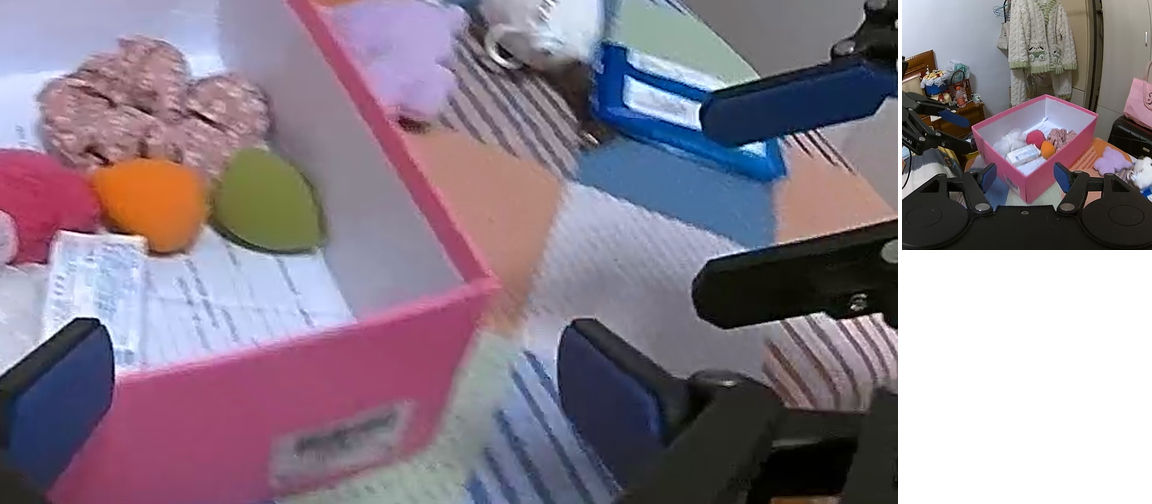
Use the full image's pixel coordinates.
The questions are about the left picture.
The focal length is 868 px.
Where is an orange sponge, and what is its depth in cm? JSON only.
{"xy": [151, 204], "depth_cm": 37.4}
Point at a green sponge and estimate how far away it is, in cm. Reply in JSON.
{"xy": [272, 201], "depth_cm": 38.5}
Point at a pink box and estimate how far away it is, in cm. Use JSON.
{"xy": [202, 436], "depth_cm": 24.6}
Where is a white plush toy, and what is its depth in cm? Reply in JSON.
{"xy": [544, 8], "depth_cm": 49.7}
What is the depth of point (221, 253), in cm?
39.2
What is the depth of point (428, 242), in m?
0.292
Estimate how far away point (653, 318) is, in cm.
38.9
